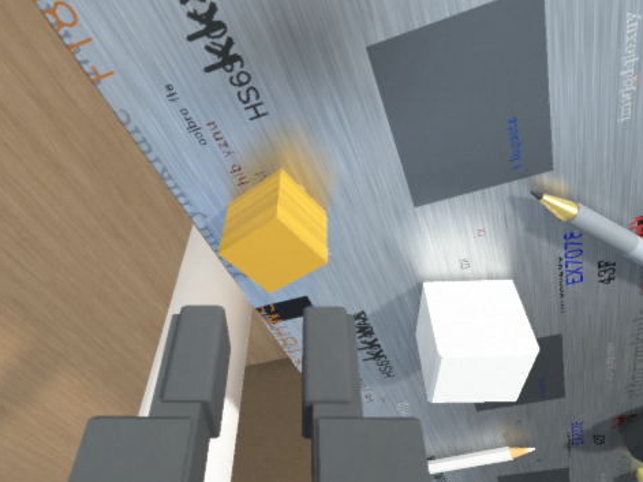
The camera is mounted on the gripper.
how far r the fingers from the cube seen at [275, 232]
[a] 2.9in
[b] 1.6in
b
Would the gripper have to move left or right to meet the cube seen at [474, 342]?
[a] left
[b] right
b
left or right of the gripper, the pencil seen at [475, 459]?
[a] right
[b] left
a
Are the jaws nearer the point at [565, 243] or the point at [261, 62]?
[a] the point at [565, 243]
[b] the point at [261, 62]
b
